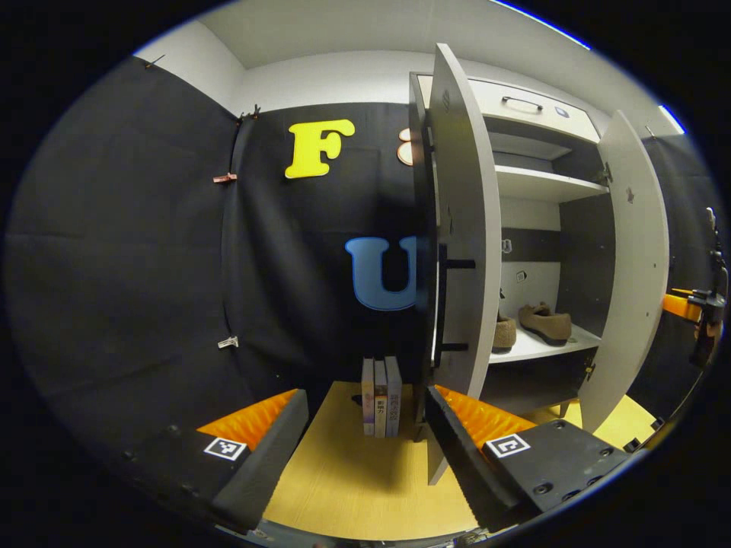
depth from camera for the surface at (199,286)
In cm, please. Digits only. 72.8
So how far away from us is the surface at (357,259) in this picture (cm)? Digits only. 101.3
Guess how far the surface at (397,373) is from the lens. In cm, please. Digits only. 69.0
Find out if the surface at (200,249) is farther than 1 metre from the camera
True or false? false
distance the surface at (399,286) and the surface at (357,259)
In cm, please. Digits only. 22.3
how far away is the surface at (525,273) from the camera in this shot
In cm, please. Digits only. 67.4
